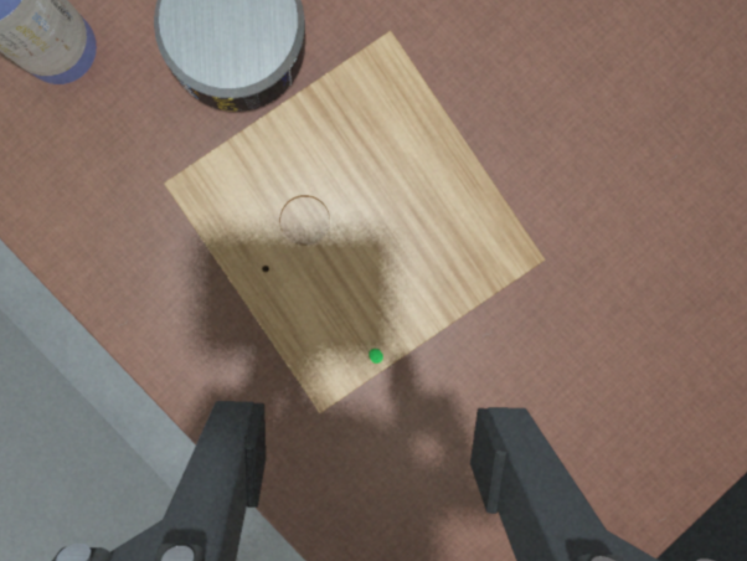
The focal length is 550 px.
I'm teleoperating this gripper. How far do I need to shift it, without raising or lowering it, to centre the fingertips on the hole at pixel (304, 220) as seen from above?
~0.070 m
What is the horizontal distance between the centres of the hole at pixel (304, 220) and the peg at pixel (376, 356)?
~0.087 m
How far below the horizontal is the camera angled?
~84°
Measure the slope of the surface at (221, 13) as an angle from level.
~0°
